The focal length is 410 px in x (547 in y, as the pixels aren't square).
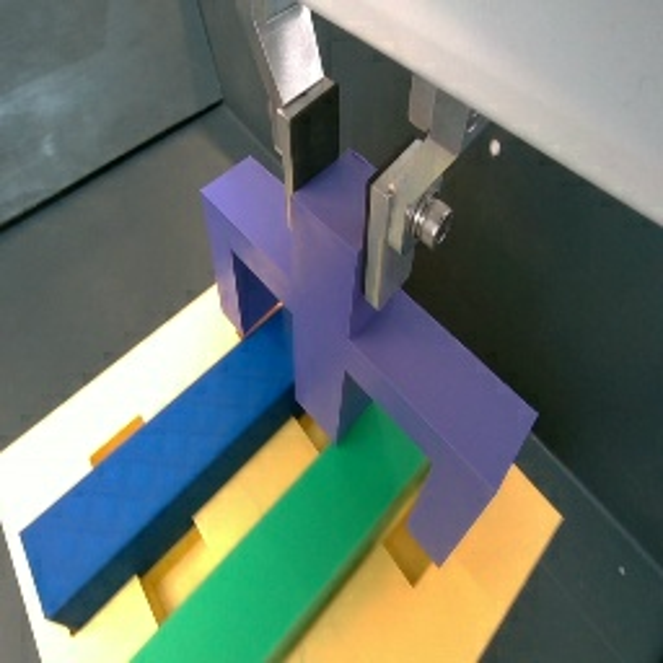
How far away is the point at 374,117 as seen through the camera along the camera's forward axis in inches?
12.78

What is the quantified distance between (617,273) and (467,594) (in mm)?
158

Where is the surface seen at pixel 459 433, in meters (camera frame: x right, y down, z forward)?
(0.047, 0.027, 0.139)

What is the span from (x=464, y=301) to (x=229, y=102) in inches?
13.05

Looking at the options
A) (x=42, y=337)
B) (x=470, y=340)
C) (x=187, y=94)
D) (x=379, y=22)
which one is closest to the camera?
(x=379, y=22)

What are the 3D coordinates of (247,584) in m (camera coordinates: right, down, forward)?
(-0.034, 0.083, 0.176)

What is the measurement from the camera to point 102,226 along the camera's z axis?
391 mm

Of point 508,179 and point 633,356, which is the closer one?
point 633,356

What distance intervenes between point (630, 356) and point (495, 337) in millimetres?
82

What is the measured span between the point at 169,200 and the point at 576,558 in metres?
0.408

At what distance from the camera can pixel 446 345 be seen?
0.156m

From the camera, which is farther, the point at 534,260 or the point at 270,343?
the point at 534,260

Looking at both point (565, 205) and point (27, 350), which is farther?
point (27, 350)

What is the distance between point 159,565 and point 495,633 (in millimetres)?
196

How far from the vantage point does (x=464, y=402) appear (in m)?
0.144

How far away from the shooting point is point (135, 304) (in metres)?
0.349

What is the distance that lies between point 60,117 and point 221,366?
0.329 m

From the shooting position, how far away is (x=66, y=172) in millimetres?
408

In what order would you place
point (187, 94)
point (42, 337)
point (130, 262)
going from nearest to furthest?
point (42, 337)
point (130, 262)
point (187, 94)

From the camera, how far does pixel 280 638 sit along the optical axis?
0.546ft

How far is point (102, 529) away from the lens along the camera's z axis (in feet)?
0.611

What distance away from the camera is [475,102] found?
72 mm

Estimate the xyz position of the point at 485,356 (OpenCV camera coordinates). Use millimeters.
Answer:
(123, 14, 307)
